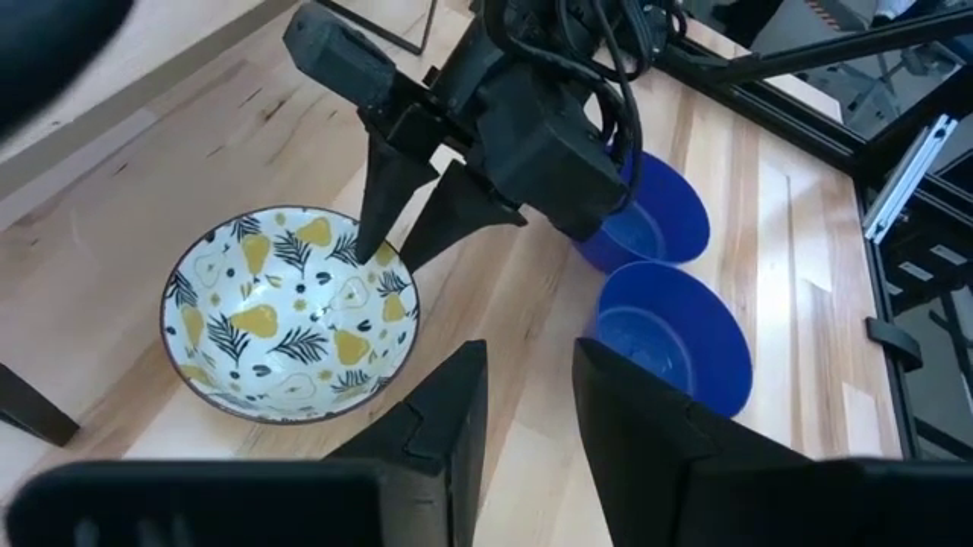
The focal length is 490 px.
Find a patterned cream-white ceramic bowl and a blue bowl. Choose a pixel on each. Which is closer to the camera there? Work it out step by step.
Patterned cream-white ceramic bowl: pixel (292, 319), depth ≈ 29.1 cm
Blue bowl: pixel (666, 325), depth ≈ 38.5 cm
Comparison: 29.1 < 38.5
Closer to the camera: patterned cream-white ceramic bowl
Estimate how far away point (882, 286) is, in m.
0.530
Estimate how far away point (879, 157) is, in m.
0.605
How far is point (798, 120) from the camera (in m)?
0.628
